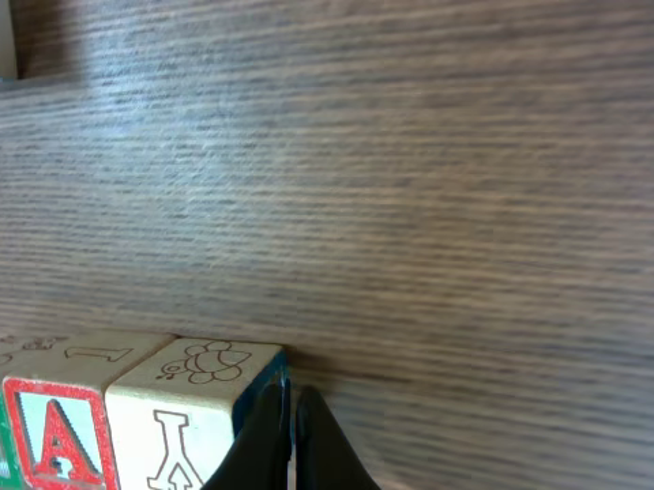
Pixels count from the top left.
### distance camera the surface at (308,296)
Round it.
The surface at (308,296) sits about 0.10 metres away.

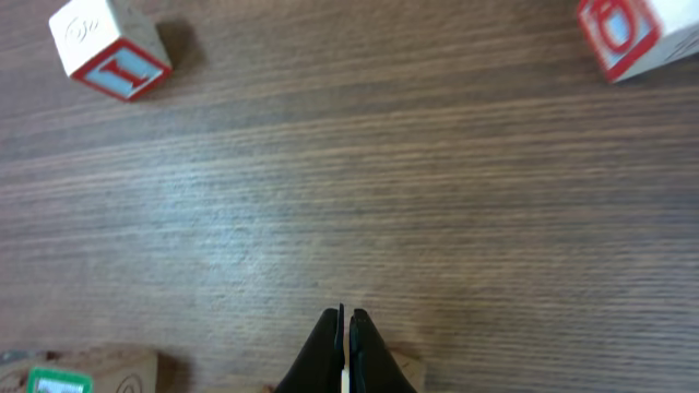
### distance camera the surface at (553,90)
Round it.
The surface at (553,90) sits about 0.12 metres away.

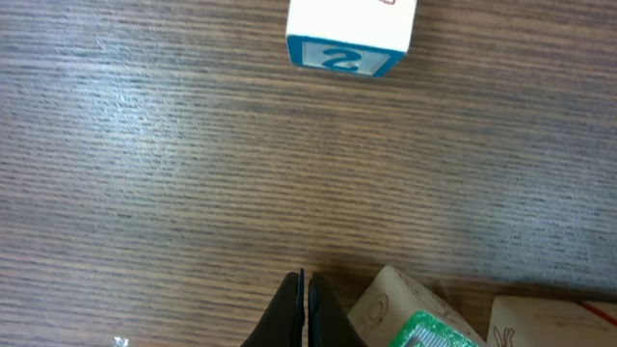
### distance camera the surface at (303,82)
Round it.
The surface at (303,82) sits about 0.10 metres away.

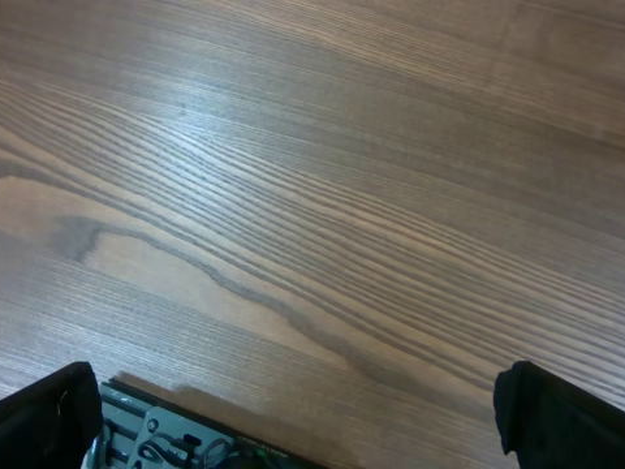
### distance camera the surface at (616,100)
Round it.
The surface at (616,100) sits about 0.38 metres away.

